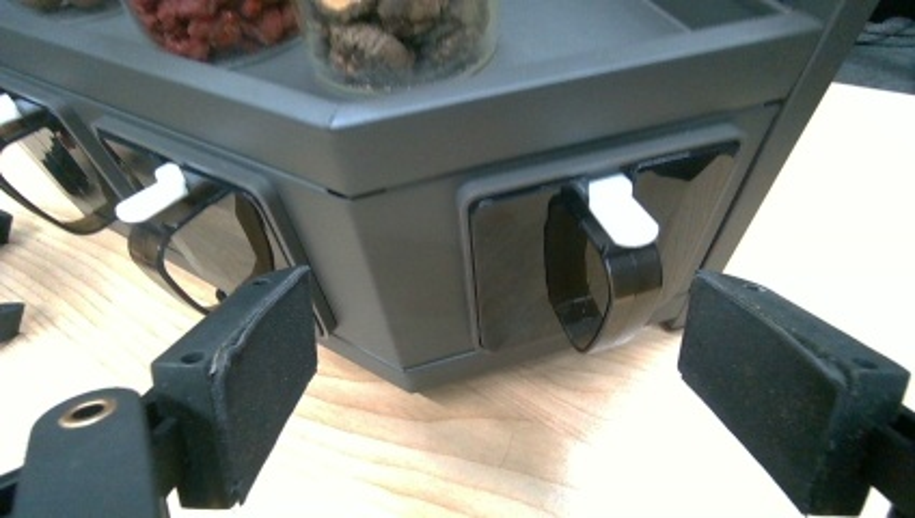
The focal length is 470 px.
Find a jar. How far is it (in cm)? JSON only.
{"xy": [389, 44], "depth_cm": 13.1}
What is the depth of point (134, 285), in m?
0.278
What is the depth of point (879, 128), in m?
0.310
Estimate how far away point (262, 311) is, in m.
0.075
